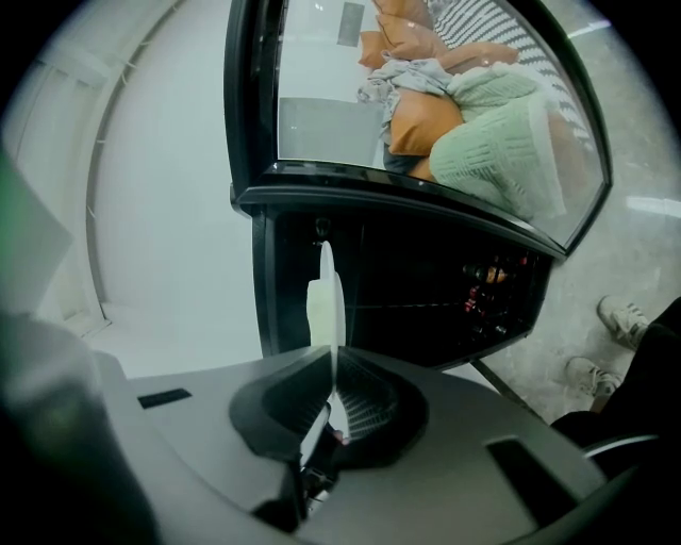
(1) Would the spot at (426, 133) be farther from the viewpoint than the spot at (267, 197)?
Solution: yes
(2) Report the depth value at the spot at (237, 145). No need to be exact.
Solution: It's 4 inches away.
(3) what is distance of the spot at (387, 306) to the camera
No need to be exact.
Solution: It's roughly 24 inches from the lens.
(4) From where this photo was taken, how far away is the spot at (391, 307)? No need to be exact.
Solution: The spot at (391, 307) sits about 24 inches away.
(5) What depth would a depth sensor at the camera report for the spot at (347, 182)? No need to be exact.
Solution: The depth is 6 inches.
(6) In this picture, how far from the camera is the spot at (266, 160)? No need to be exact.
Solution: Roughly 5 inches from the viewpoint.
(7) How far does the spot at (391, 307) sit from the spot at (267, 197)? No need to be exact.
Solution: My estimate is 22 inches.
